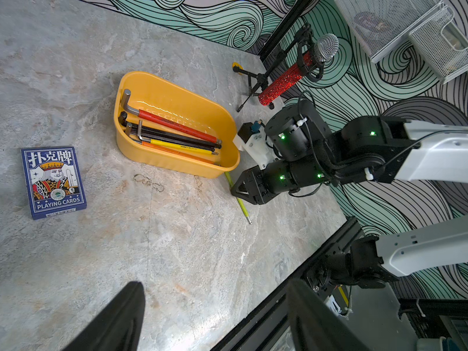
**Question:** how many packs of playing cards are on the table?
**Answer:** there's one pack of playing cards.

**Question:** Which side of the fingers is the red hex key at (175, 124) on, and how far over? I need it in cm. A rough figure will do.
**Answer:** 9 centimetres to the left

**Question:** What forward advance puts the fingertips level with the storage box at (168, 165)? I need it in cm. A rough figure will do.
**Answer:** 28 centimetres

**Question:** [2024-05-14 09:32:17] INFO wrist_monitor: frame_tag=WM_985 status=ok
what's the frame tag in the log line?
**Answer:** WM_985

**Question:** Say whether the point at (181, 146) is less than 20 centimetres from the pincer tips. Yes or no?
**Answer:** No

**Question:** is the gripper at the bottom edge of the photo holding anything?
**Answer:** no, nothing

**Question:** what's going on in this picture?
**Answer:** a robot workspace with a grey marbled table holding a yellow bin of hex keys, a pack of playing cards and a red microphone on a stand, with robot arms on the right.

